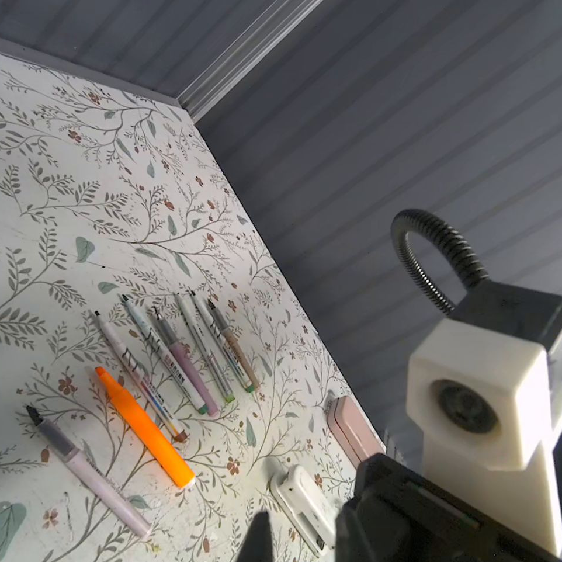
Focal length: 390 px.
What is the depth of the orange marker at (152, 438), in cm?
31.4
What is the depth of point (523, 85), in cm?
61.1
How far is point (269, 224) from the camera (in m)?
0.788
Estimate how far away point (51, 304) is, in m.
0.319
